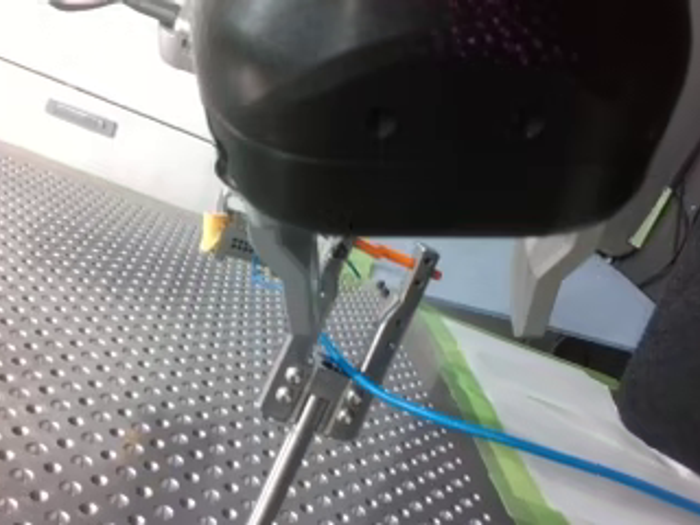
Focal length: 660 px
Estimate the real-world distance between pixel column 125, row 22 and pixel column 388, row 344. Roughly 1156 millimeters
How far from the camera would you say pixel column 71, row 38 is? Roughly 1173 millimeters
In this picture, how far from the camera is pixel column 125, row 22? Roughly 1186 millimeters
